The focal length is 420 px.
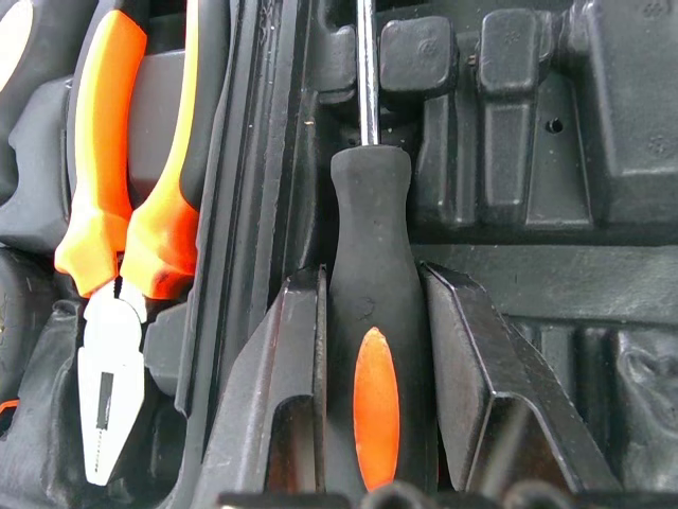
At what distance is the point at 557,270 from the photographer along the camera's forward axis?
0.318ft

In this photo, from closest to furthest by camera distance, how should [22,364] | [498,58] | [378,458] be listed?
1. [378,458]
2. [498,58]
3. [22,364]

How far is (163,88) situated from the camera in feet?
0.416

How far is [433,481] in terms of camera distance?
75 mm

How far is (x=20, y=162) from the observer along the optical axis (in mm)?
132

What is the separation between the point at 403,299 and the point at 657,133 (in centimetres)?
6.0

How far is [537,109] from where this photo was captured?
0.098 metres

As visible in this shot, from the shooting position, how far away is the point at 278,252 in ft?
0.326

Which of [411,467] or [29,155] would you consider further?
[29,155]

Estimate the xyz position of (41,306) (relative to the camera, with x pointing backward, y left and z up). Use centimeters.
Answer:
(-12.2, 8.7, -1.5)

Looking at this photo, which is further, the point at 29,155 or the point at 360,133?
the point at 29,155

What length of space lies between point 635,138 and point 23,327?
0.161 m

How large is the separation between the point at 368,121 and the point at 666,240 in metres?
0.072

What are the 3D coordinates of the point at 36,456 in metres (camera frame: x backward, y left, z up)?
(-0.111, 0.081, -0.054)

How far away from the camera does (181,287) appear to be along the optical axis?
0.370 feet

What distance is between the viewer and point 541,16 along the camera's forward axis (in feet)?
0.314

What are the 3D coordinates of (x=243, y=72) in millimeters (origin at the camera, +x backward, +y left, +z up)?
(-109, 25, 48)

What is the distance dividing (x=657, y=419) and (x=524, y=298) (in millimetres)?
33

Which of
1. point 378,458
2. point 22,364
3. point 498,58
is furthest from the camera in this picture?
point 22,364

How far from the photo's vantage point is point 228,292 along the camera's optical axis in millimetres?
99

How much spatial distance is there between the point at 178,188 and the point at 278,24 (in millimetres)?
50

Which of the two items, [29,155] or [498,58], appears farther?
[29,155]

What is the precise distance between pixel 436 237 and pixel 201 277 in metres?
0.058
